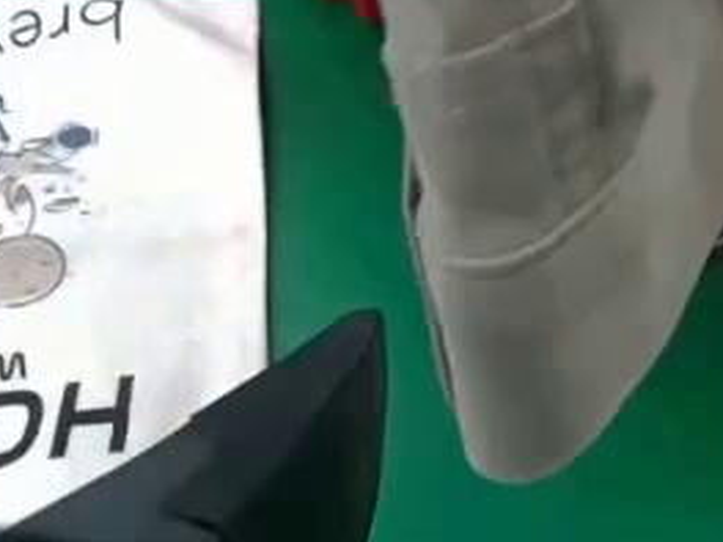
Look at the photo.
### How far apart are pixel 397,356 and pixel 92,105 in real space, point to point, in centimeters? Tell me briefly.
The straight-line distance between pixel 397,356 and pixel 92,105 is 22.0 centimeters.

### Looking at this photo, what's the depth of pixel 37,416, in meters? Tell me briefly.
Along the camera's viewing axis, pixel 37,416 is 0.350 meters out.

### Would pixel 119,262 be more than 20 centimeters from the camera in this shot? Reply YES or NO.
YES.

